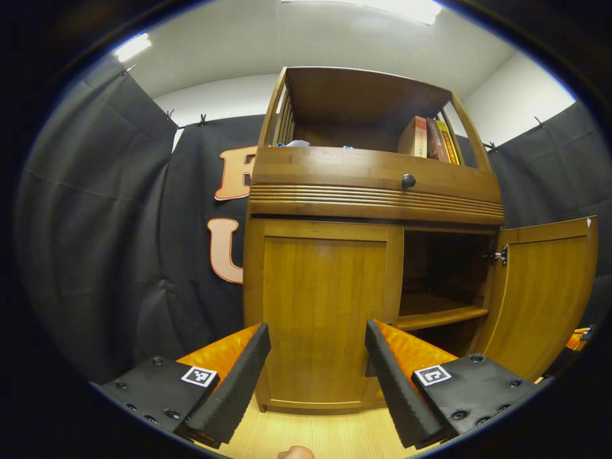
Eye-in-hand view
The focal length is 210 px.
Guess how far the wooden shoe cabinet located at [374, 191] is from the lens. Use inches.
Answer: 13.6 inches, roughly.
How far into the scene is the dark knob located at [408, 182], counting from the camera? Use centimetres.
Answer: Around 32.1 centimetres.
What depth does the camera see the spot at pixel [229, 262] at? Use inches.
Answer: Depth: 32.6 inches.
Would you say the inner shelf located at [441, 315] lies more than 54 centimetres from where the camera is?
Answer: No.
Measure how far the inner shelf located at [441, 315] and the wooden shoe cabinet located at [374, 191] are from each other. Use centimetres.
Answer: Looks like 35.5 centimetres.
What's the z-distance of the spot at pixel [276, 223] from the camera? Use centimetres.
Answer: Estimated at 35.3 centimetres.
